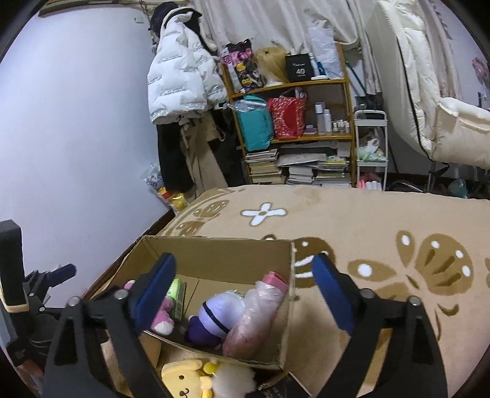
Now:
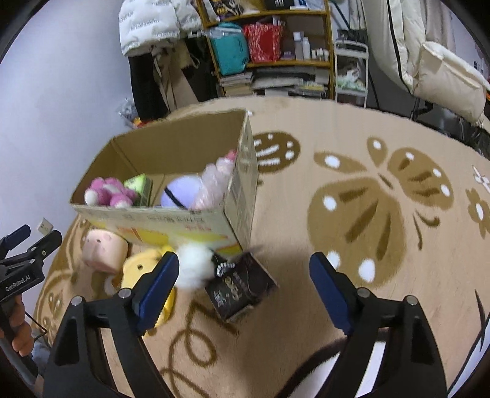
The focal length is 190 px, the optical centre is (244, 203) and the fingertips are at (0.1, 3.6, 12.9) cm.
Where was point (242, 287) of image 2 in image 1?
out of view
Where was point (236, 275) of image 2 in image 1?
[275, 389]
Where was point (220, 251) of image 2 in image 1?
[260, 370]
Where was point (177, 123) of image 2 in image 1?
[218, 242]
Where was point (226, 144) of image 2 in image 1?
[268, 266]
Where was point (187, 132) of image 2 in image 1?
[228, 253]
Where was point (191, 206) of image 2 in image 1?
[234, 330]
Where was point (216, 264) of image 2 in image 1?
[257, 382]
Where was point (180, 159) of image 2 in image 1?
[218, 272]
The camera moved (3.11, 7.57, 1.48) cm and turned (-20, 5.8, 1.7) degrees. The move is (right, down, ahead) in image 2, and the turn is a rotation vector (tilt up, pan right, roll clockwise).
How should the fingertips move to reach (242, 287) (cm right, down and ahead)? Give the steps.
Match in image 1: out of view, so can't triangulate
Estimated depth ≈ 16.9 cm
Right of the camera ≈ -0.1 cm
Down from the camera ≈ 8.1 cm
Offset = (right, down, depth) - fingertips = (-0.1, 8.1, 16.9) - (0.1, 3.6, 12.9) = (-0.2, 4.5, 4.0) cm
If I closed now, would that point be between the fingertips? no
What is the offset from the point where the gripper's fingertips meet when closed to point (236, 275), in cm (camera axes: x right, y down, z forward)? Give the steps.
Match in image 1: (275, 389)
Lens distortion: too large to triangulate
Estimated depth ≈ 17.9 cm
Right of the camera ≈ -0.7 cm
Down from the camera ≈ 7.2 cm
Offset = (right, down, depth) - fingertips = (-0.7, 7.2, 17.9) - (0.1, 3.6, 12.9) = (-0.8, 3.6, 5.0) cm
If I closed now, would that point be between the fingertips? no
